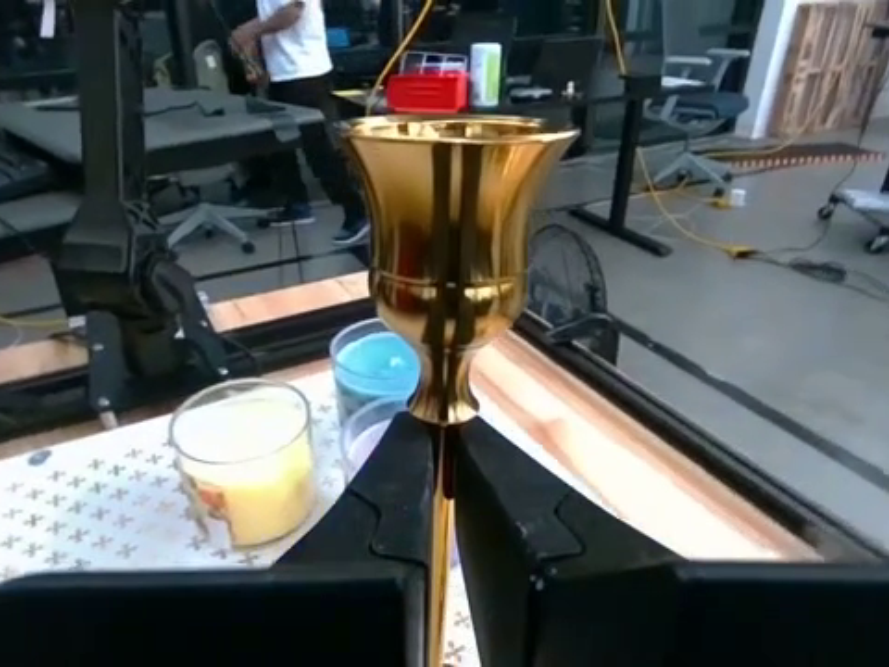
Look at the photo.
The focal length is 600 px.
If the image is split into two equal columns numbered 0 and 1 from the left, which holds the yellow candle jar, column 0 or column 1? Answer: Column 0.
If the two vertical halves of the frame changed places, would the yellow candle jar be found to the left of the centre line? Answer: No.
